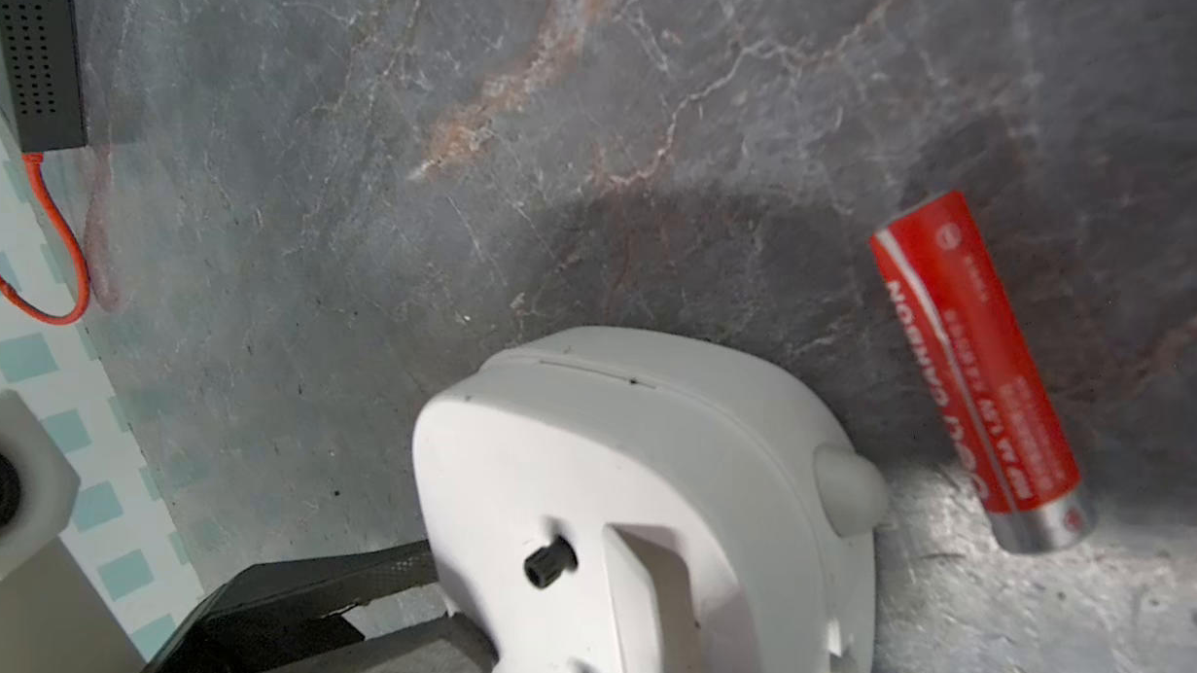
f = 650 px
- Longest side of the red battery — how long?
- I make the red battery about 47mm.
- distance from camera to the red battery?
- I'd estimate 86mm.
